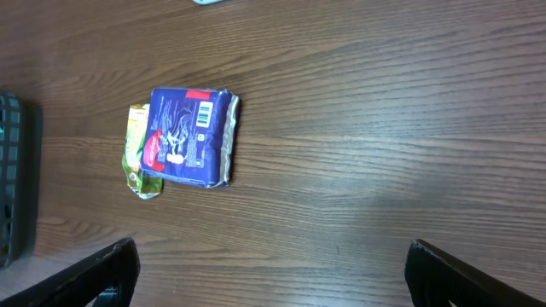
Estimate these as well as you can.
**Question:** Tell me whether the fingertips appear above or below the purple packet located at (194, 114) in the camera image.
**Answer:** Below

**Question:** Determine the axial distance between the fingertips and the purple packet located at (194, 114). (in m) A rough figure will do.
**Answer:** About 0.28 m

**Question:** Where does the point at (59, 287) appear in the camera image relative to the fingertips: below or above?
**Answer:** Below

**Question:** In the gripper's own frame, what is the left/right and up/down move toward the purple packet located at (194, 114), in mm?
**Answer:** 103 mm to the left, 35 mm down

